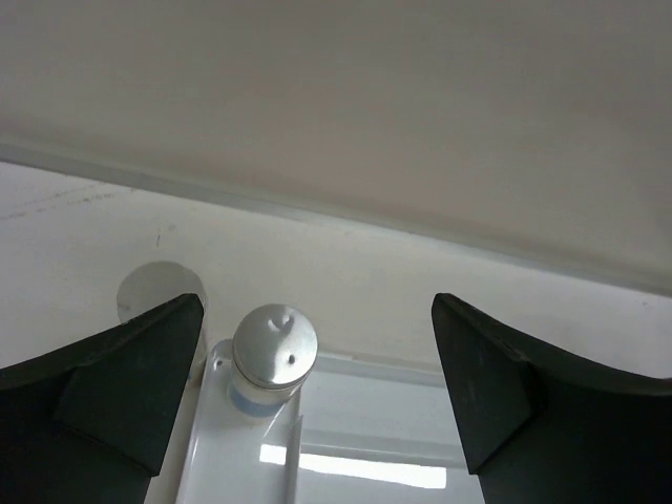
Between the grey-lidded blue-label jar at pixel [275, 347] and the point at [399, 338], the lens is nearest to the grey-lidded blue-label jar at pixel [275, 347].
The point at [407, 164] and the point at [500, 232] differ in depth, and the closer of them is the point at [407, 164].
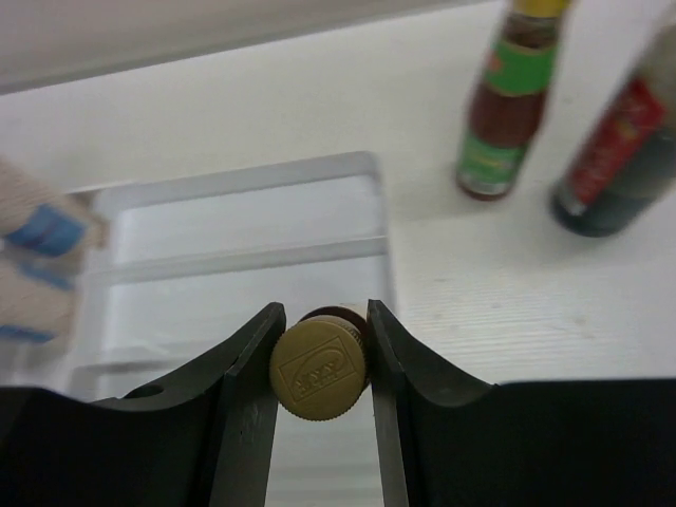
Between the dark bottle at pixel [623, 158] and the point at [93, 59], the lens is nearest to the dark bottle at pixel [623, 158].
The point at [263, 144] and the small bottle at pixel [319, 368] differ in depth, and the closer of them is the small bottle at pixel [319, 368].
